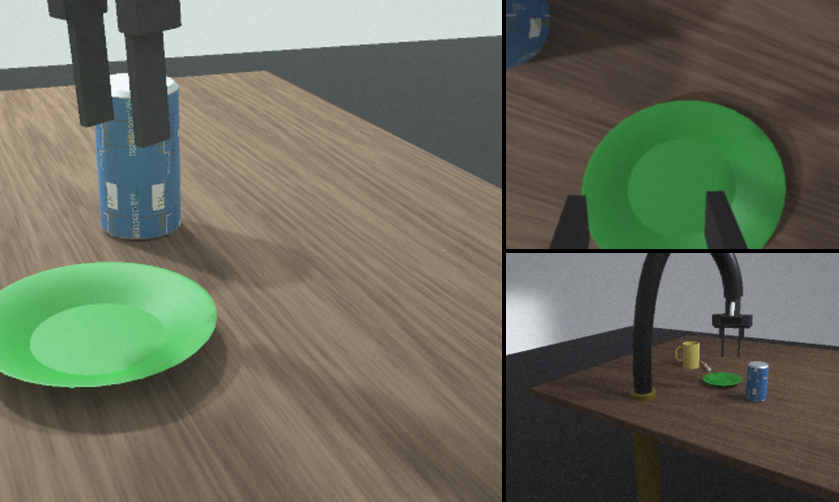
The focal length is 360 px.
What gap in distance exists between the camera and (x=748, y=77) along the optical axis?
25.9 centimetres

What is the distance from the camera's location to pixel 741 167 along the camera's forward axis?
27.1cm

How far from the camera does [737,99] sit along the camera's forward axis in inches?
10.36

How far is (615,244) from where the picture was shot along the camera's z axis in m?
0.27

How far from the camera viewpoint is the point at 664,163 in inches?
10.57

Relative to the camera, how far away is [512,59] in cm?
18.3
